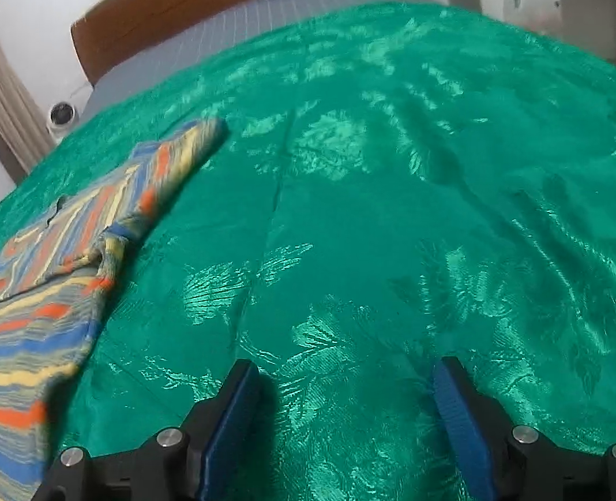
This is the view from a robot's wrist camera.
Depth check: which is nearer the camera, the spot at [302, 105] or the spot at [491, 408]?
the spot at [491, 408]
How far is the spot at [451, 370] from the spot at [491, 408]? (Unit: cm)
about 1.8 cm
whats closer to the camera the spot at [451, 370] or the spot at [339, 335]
the spot at [451, 370]
